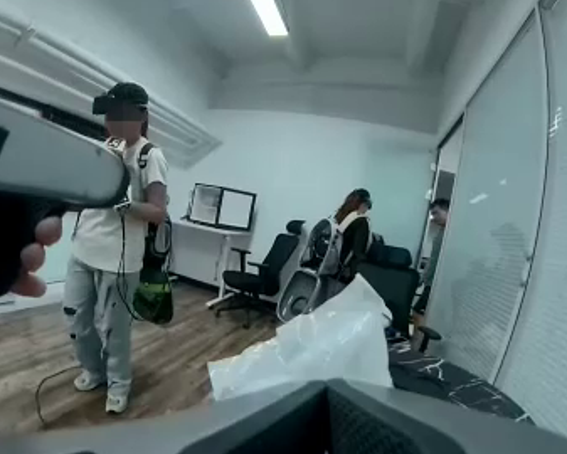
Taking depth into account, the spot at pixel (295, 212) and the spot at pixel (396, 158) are 1.34 meters apart.
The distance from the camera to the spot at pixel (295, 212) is 3.06 meters.
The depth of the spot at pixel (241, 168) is 3.37 meters.
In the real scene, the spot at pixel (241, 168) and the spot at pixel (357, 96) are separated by 1.74 meters, point to point.
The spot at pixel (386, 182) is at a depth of 2.72 meters.
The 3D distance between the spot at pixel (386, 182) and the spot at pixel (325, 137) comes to 0.93 meters.
